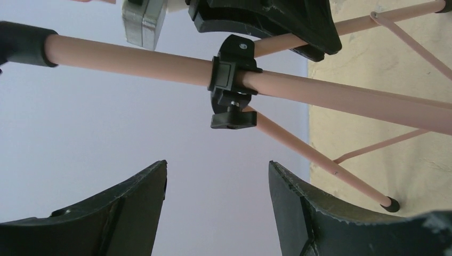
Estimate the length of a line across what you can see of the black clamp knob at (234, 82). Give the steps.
Real size ≈ 6.5 cm
Edges: (229, 128), (240, 36)
Size in the image = sqrt((240 - 229)^2 + (128 - 36)^2) = 93 px
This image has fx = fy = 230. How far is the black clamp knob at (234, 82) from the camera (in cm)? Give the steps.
Depth = focal length * real size / size in the image = 230 * 6.5 / 93 = 16.1 cm
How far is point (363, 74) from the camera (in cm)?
42.5
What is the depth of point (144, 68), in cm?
15.0
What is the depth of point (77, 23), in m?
0.549
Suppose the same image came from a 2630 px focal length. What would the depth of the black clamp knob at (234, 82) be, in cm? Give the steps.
Depth = focal length * real size / size in the image = 2630 * 6.5 / 93 = 183.8 cm
